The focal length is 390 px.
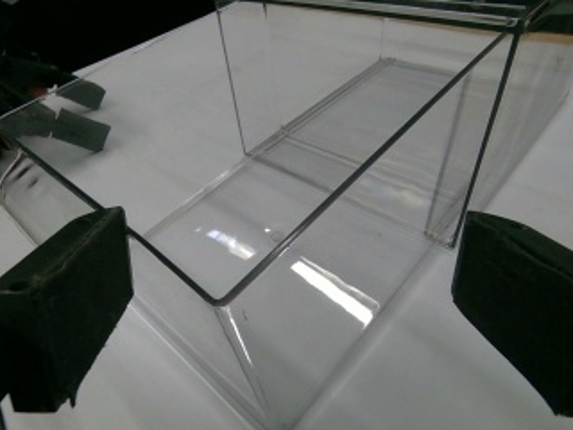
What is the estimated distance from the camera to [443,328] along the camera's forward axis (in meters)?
0.177

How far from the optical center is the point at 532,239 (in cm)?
8.0

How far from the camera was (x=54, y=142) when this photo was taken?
0.204 metres

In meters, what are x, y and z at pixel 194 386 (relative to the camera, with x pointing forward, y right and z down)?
(0.167, -0.040, 0.074)

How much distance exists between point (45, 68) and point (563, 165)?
1.327 ft

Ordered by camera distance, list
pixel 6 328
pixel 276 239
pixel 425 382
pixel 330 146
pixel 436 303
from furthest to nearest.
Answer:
pixel 330 146, pixel 276 239, pixel 436 303, pixel 425 382, pixel 6 328

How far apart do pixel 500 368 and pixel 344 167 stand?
148 mm

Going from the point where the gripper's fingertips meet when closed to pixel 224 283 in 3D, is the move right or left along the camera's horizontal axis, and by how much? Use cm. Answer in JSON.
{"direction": "left", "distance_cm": 3.4}

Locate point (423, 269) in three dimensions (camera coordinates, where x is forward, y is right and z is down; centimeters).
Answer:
(20.1, 6.9, 2.8)

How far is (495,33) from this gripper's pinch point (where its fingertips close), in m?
0.100

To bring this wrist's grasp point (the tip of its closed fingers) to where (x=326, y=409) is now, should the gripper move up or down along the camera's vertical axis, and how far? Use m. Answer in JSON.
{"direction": "down", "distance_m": 0.071}

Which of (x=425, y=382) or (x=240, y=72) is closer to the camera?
(x=425, y=382)

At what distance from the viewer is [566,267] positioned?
2.78 inches

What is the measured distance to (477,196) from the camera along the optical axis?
195 millimetres

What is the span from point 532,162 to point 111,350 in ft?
0.882

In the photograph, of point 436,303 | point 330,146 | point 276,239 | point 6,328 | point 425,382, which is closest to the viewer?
point 6,328

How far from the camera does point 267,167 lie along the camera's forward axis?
0.276m

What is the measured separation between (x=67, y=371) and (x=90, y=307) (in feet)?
0.041

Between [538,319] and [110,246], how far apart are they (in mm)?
85

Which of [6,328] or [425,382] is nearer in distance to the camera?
[6,328]

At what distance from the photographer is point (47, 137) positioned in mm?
198

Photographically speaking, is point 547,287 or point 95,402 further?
point 95,402

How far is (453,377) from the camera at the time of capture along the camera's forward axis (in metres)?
0.161

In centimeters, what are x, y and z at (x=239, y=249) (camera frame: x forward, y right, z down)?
(22.3, -2.8, 2.0)

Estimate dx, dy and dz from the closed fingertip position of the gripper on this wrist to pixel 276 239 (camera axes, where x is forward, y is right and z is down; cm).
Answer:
(11.3, -0.7, 0.8)

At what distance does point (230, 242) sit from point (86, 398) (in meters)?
0.105

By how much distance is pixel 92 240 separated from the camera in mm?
74
